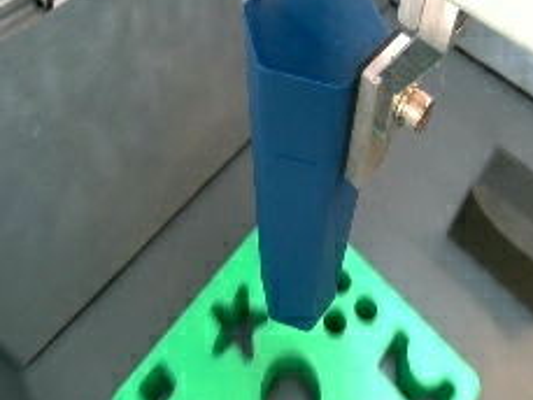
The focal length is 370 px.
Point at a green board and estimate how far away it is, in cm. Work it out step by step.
Location: (371, 394)
Edges: (145, 358), (462, 358)
Apparent span = 462 - 145 = 317 px
Physical span ≈ 29.0 cm
Depth = focal length · physical span / apparent span = 370 · 29.0 / 317 = 33.8 cm
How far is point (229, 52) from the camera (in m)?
0.478
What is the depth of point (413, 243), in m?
0.437
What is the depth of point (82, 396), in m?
0.366
